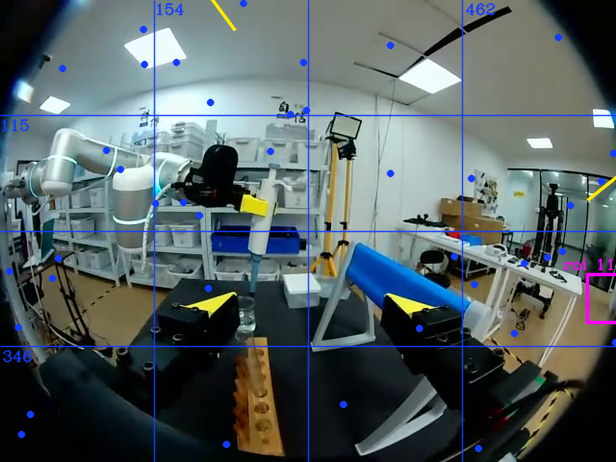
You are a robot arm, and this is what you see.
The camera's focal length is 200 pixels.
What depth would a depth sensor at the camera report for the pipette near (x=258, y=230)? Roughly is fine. ~1 foot.
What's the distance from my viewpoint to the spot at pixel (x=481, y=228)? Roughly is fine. ~7 feet.
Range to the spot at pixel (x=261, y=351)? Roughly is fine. ~1 foot.
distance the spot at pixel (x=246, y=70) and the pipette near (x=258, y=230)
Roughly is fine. ~8 feet.
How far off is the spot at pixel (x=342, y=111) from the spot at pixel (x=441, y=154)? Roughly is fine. ~6 feet.
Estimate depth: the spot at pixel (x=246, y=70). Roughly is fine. ~6 feet.
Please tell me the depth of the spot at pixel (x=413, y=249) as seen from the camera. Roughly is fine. ~8 feet.
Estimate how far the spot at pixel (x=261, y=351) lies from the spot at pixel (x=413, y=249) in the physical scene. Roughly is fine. ~9 feet.
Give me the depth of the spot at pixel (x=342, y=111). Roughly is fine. ~8 feet.
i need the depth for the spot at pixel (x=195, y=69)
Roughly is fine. ~5 feet.
